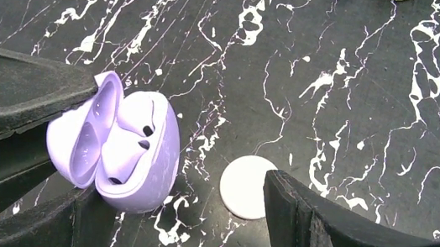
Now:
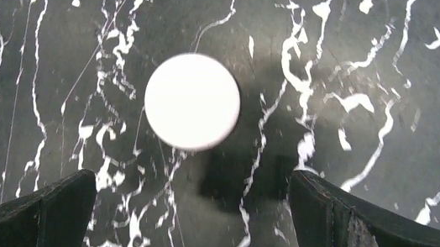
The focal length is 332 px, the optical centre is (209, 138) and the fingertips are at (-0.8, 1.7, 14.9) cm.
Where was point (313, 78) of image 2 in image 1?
[329, 183]
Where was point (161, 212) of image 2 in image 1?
out of view
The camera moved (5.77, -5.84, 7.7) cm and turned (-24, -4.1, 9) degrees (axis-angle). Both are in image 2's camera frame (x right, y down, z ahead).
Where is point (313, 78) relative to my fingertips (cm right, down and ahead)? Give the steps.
Same point in image 1: (329, 183)
Lens distortion: small
Corrected for the turn = (329, 183) rotated by (24, 4.1, -9) degrees = (358, 17)
Parallax in y = 17 − 78 = -61 px
Pixels from centre = 17 − 138 = -121 px
Depth = (focal length × move down − pixels from centre × move ahead) / parallax = (332 × (-5.84) − (-121) × 7.7) / (-61) = (-1938.88 − (-931.7)) / (-61) = -1007.18 / (-61) = 16.5 cm
Right of the camera = (x − centre x) × depth / focal length = (313 − 209) × 16.5 / 332 = 5.2 cm
Down from the camera = (y − centre y) × depth / focal length = (78 − 138) × 16.5 / 332 = -3.0 cm
From the fingertips = (right, down, depth) − fingertips = (5.2, -3.0, 16.5) − (-0.8, 1.7, 14.9) = (6.0, -4.7, 1.6) cm
Between the fingers? no
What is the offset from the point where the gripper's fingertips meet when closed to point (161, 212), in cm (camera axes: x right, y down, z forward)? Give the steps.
Same point in image 1: out of view, so can't triangulate
Estimated depth ≈ 19.7 cm
Right of the camera = (x − centre x) × depth / focal length = (161 − 209) × 19.7 / 332 = -2.8 cm
Down from the camera = (y − centre y) × depth / focal length = (212 − 138) × 19.7 / 332 = 4.4 cm
From the fingertips = (right, down, depth) − fingertips = (-2.8, 4.4, 19.7) − (-0.8, 1.7, 14.9) = (-2.0, 2.7, 4.8) cm
Between the fingers? no
